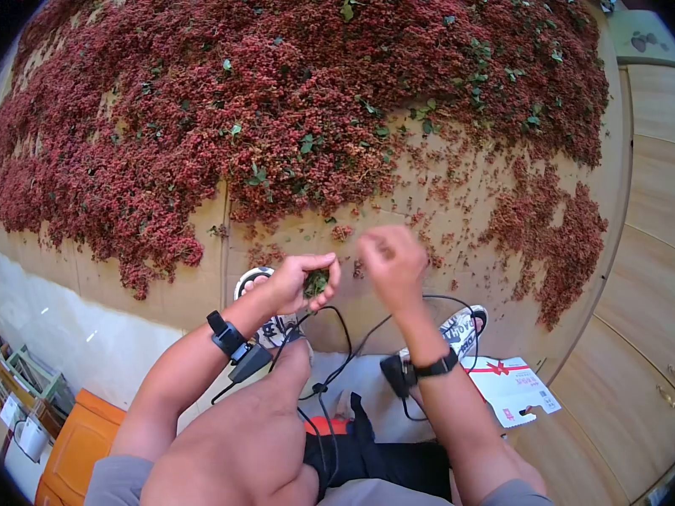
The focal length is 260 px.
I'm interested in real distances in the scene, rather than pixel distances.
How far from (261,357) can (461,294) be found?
0.47m

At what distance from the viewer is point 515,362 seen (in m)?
0.68

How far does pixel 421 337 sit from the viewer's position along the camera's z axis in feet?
1.06

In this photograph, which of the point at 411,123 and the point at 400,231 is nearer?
the point at 400,231

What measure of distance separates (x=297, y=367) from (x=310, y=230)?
25.4 cm

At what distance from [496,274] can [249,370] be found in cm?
58.7

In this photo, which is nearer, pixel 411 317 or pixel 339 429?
pixel 411 317

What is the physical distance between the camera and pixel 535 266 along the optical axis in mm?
559

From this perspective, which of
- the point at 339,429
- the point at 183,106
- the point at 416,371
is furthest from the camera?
the point at 339,429

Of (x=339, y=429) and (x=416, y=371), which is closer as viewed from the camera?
(x=416, y=371)

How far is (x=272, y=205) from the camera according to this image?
444mm

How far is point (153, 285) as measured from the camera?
0.48 m

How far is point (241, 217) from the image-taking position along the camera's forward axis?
43.6 centimetres

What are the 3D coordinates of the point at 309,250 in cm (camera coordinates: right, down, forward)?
(-5.3, -0.5, 49.4)

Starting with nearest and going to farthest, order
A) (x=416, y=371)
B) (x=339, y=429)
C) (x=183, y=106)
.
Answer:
(x=416, y=371), (x=183, y=106), (x=339, y=429)

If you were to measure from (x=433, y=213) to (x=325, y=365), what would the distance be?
428mm

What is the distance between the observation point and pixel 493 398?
0.49 meters

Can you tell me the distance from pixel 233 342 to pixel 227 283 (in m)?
0.20

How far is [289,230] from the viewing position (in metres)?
0.48

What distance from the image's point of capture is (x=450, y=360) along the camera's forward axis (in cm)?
31.1

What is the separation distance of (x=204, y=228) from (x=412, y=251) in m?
0.38

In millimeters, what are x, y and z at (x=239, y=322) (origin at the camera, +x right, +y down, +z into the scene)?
(-134, 95, 330)

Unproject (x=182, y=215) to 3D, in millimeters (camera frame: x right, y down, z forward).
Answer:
(-299, -75, 436)
